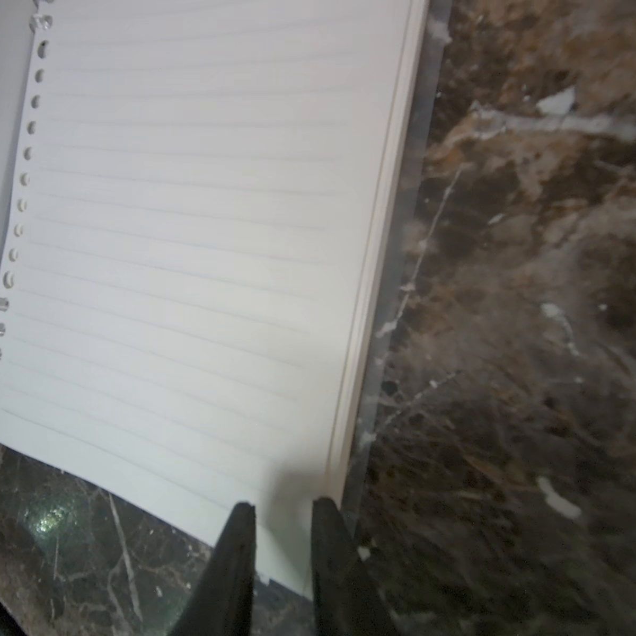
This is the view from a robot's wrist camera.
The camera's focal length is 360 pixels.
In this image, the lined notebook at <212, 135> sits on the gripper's left.
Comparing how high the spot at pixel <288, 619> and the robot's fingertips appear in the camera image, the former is lower.
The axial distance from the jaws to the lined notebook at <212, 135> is 6.4 cm.
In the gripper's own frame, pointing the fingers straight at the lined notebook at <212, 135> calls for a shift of 2.4 cm left and 8.5 cm up.
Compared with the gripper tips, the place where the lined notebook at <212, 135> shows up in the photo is higher.
